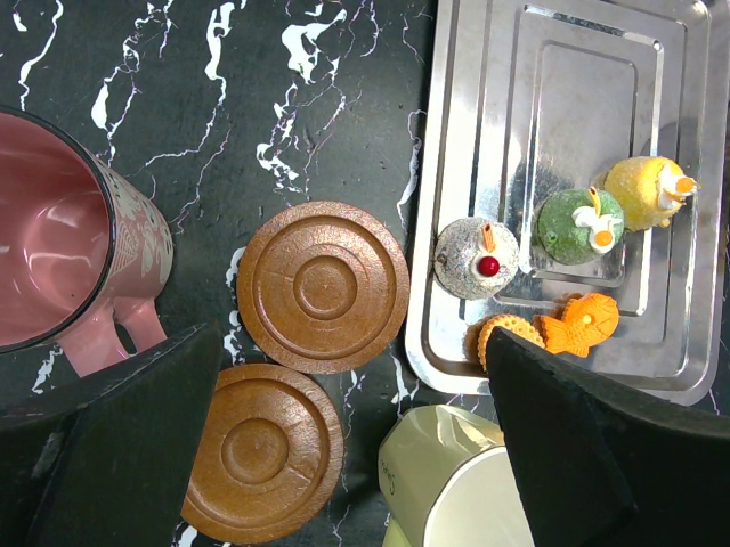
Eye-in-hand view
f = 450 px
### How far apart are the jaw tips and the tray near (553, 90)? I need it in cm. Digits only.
28.3

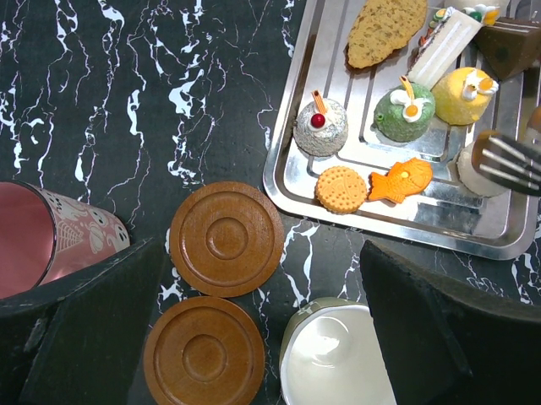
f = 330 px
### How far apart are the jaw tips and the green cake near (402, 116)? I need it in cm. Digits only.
22.6

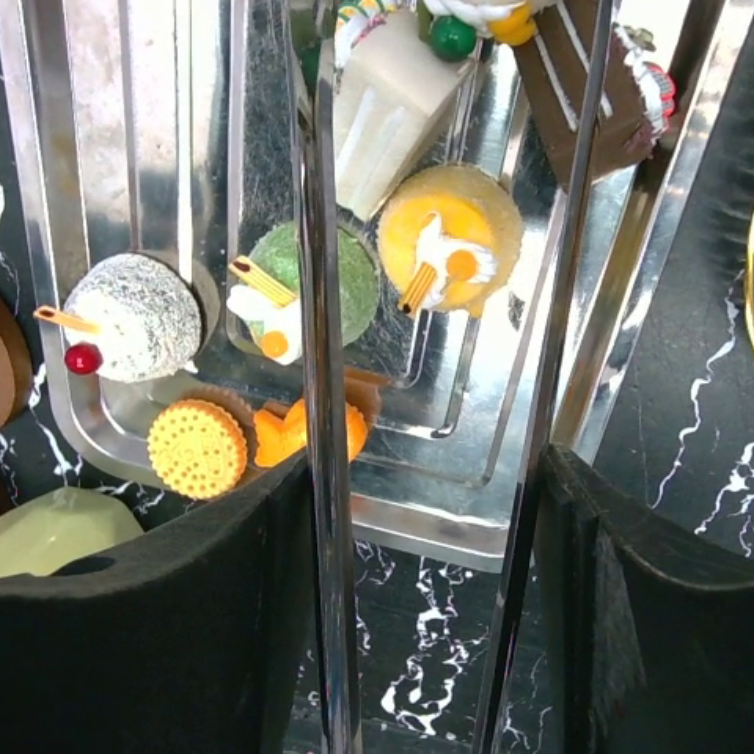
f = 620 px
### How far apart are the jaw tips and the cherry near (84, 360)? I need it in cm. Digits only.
18.0

